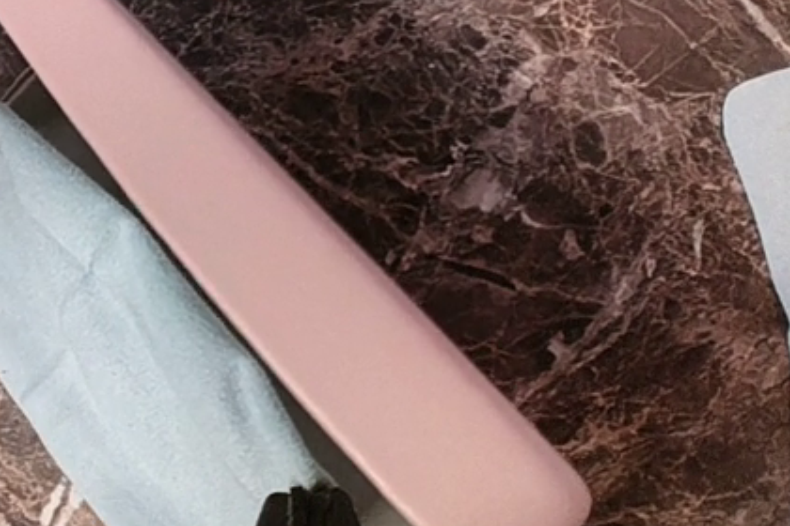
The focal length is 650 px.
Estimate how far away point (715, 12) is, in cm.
13.8
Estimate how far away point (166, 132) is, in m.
0.074
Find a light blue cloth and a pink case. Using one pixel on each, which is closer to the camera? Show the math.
Light blue cloth: at (157, 472), depth ≈ 13.2 cm
Pink case: at (399, 397), depth ≈ 5.9 cm
Compare the depths: 5.9 < 13.2
Answer: pink case
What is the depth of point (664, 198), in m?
0.132
